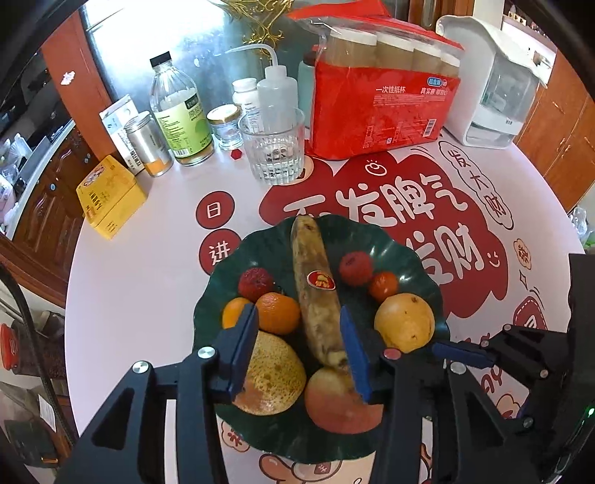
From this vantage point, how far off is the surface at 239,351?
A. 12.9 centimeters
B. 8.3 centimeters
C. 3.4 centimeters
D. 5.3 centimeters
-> B.
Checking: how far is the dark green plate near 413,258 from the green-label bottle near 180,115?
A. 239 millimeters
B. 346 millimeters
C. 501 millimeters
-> B.
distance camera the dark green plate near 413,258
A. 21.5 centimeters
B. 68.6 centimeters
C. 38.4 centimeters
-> A.
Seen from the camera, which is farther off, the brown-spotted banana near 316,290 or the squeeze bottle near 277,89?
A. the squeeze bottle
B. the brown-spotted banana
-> A.
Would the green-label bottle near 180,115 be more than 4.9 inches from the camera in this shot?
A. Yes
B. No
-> A.
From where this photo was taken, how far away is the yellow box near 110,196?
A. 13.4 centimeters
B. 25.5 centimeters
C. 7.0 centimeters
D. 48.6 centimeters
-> B.
